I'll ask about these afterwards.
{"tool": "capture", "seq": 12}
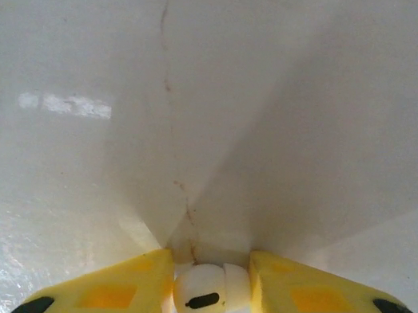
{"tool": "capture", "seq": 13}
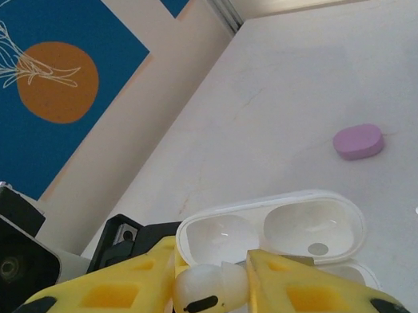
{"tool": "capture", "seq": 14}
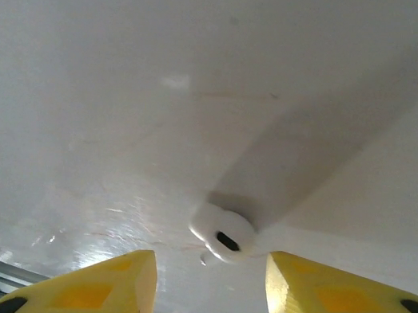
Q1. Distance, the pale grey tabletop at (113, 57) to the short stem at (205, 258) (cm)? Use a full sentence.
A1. Measured point to point, the pale grey tabletop at (113, 57) and the short stem at (205, 258) are 8.5cm apart.

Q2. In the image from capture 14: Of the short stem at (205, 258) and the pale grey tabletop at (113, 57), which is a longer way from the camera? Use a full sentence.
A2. Looking at the short stem at (205, 258) and the pale grey tabletop at (113, 57), the one further back is the short stem.

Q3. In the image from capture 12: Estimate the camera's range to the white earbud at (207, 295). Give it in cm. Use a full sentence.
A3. Seen from the camera, the white earbud at (207, 295) lies at a depth of 8.2cm.

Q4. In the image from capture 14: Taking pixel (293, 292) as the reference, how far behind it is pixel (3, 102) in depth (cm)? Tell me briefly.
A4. Pixel (3, 102) is farther from the camera than pixel (293, 292) by 4.1cm.

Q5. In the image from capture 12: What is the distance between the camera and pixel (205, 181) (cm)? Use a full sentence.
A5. Relative to the camera, pixel (205, 181) sits at a depth of 7.6cm.

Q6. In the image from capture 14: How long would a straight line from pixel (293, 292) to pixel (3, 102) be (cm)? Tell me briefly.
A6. The Euclidean distance from pixel (293, 292) to pixel (3, 102) measures 11.0cm.

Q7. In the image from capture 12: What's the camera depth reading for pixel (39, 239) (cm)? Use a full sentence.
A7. Seen from the camera, pixel (39, 239) lies at a depth of 8.9cm.

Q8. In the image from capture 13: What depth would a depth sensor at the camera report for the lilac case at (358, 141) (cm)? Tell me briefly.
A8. The depth of the lilac case at (358, 141) is 40.3cm.

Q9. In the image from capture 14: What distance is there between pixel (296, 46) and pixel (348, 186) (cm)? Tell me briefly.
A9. From pixel (296, 46) to pixel (348, 186) it is 4.1cm.

